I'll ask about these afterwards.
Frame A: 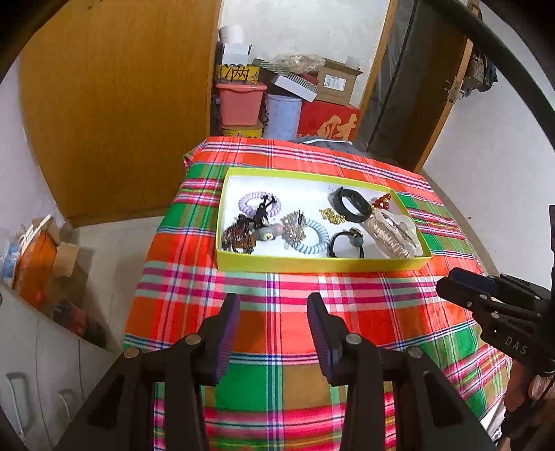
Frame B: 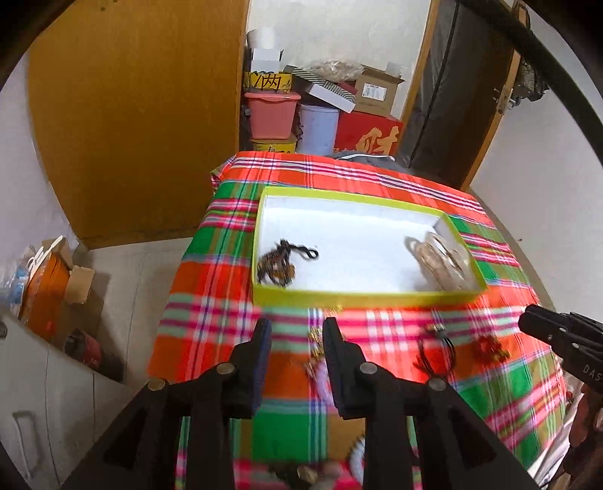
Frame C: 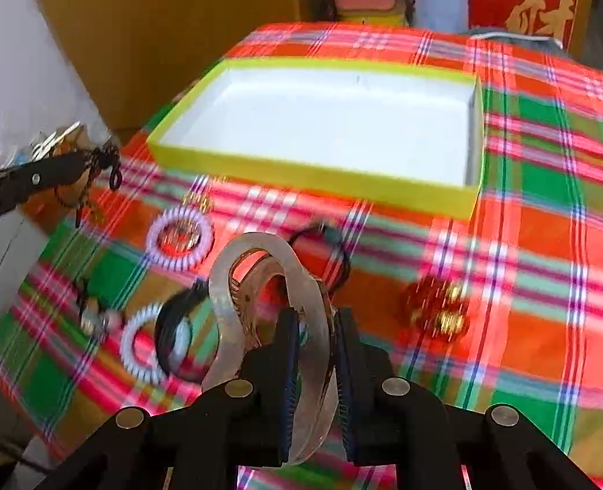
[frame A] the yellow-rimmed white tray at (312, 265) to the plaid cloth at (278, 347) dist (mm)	90
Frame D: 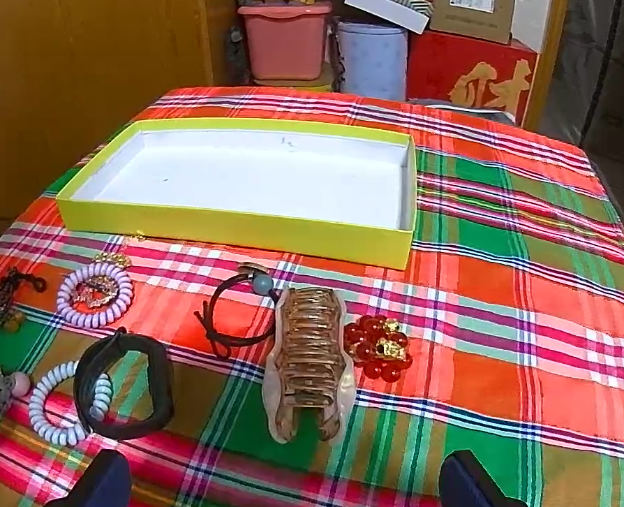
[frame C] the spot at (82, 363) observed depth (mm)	217
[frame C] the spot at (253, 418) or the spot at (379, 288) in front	spot at (253, 418)
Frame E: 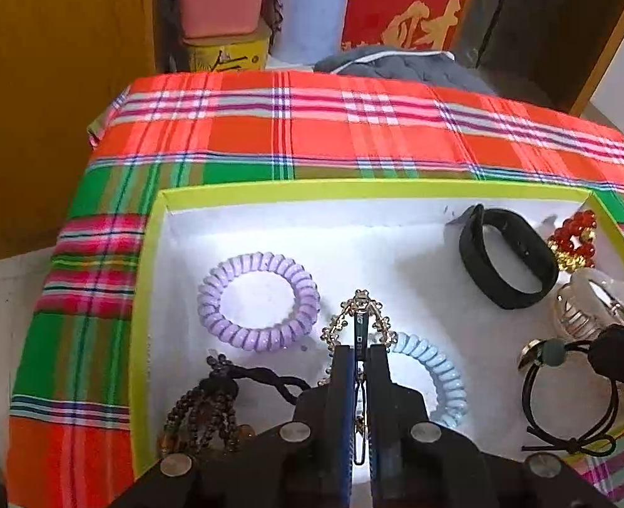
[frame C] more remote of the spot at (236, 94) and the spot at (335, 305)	spot at (236, 94)
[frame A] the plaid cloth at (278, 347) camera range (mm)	176
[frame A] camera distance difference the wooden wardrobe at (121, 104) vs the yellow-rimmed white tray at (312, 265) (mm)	220
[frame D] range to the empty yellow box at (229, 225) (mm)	292
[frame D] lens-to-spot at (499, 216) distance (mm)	351
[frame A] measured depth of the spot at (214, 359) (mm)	69
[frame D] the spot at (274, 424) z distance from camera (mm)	169
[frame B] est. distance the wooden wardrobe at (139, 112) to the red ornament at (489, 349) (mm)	913
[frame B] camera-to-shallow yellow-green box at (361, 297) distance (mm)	203
